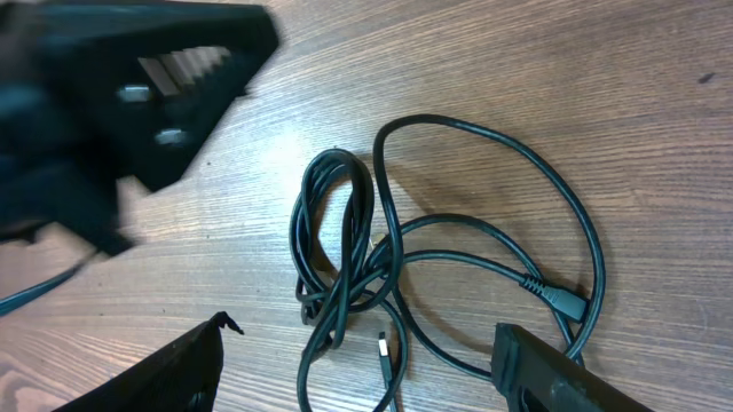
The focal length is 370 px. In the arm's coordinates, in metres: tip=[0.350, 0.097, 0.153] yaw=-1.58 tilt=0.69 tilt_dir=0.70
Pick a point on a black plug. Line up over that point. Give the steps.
Black plug: at (561, 300)
Spot straight below the gripper: (483, 276)
Offset right in the image ≈ 0.044 m
Offset up in the image ≈ -0.011 m
Image right, in the arm's axes = (cos(yaw), sin(yaw)) = (cos(-1.58), sin(-1.58)) = (-0.009, -1.000)
Image up, in the arm's axes = (-sin(yaw), cos(yaw)) = (1.000, -0.009)
Move = offset right · image right + offset up · image up = 0.044 · (-0.009, -1.000) + (-0.011) · (1.000, -0.009) = (-0.011, -0.044) m
Goal = tip + move = (0.350, 0.097) + (-0.011, -0.044) = (0.339, 0.053) m
Length of the move = √((-0.011)² + (-0.044)²) = 0.045 m
Lined up already (within 0.02 m)? 0.045 ≥ 0.02, so no
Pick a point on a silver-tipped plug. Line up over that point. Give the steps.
Silver-tipped plug: at (384, 346)
Spot straight below the gripper: (483, 276)
Offset right in the image ≈ -0.068 m
Offset up in the image ≈ -0.053 m
Image right, in the arm's axes = (cos(yaw), sin(yaw)) = (cos(-1.58), sin(-1.58)) = (-0.009, -1.000)
Image up, in the arm's axes = (-sin(yaw), cos(yaw)) = (1.000, -0.009)
Move = offset right · image right + offset up · image up = -0.068 · (-0.009, -1.000) + (-0.053) · (1.000, -0.009) = (-0.052, 0.068) m
Goal = tip + move = (0.350, 0.097) + (-0.052, 0.068) = (0.298, 0.165) m
Length of the move = √((-0.052)² + 0.068²) = 0.086 m
Lined up already (within 0.02 m)? 0.086 ≥ 0.02, so no
